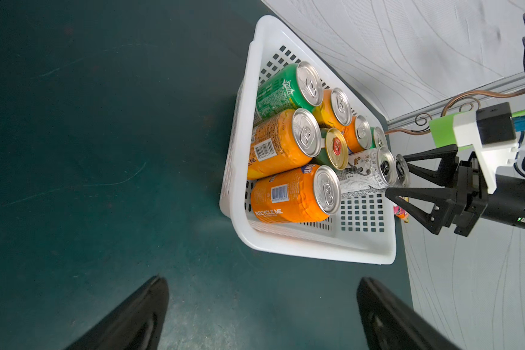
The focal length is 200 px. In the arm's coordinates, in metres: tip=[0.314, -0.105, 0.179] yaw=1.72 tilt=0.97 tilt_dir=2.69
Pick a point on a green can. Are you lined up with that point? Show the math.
Green can: pixel (293, 89)
Going straight down, the gripper lands at: (164, 260)
Error right in the picture ≈ 0.088 m
Error up in the picture ≈ 0.177 m
Picture right, in the arm's axes = (cos(yaw), sin(yaw)) = (cos(1.72), sin(1.72)) = (-0.149, 0.989)
Picture up, in the arm's axes = (-sin(yaw), cos(yaw)) = (-0.989, -0.149)
Move = error right × picture right + error up × picture up = 0.088 × (-0.149, 0.989) + 0.177 × (-0.989, -0.149) = (-0.188, 0.061) m
Target = tip + move = (0.314, -0.105) + (-0.188, 0.061) = (0.126, -0.044) m
Length of the move = √((-0.188)² + 0.061²) = 0.198 m
Lined up (within 0.02 m)? 0.198 ≥ 0.02, so no
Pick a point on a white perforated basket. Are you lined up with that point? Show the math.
White perforated basket: pixel (355, 236)
Going straight down, the gripper lands at: (164, 260)
Error right in the picture ≈ 0.330 m
Error up in the picture ≈ 0.023 m
Picture right, in the arm's axes = (cos(yaw), sin(yaw)) = (cos(1.72), sin(1.72)) = (-0.149, 0.989)
Picture up, in the arm's axes = (-sin(yaw), cos(yaw)) = (-0.989, -0.149)
Move = error right × picture right + error up × picture up = 0.330 × (-0.149, 0.989) + 0.023 × (-0.989, -0.149) = (-0.072, 0.323) m
Target = tip + move = (0.314, -0.105) + (-0.072, 0.323) = (0.242, 0.218) m
Length of the move = √((-0.072)² + 0.323²) = 0.331 m
Lined up (within 0.02 m)? 0.331 ≥ 0.02, so no
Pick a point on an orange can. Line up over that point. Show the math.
Orange can: pixel (297, 196)
Going straight down, the gripper lands at: (164, 260)
Error right in the picture ≈ 0.104 m
Error up in the picture ≈ 0.063 m
Picture right, in the arm's axes = (cos(yaw), sin(yaw)) = (cos(1.72), sin(1.72)) = (-0.149, 0.989)
Picture up, in the arm's axes = (-sin(yaw), cos(yaw)) = (-0.989, -0.149)
Move = error right × picture right + error up × picture up = 0.104 × (-0.149, 0.989) + 0.063 × (-0.989, -0.149) = (-0.078, 0.093) m
Target = tip + move = (0.314, -0.105) + (-0.078, 0.093) = (0.236, -0.012) m
Length of the move = √((-0.078)² + 0.093²) = 0.121 m
Lined up before the move (within 0.02 m)? 0.121 ≥ 0.02, so no
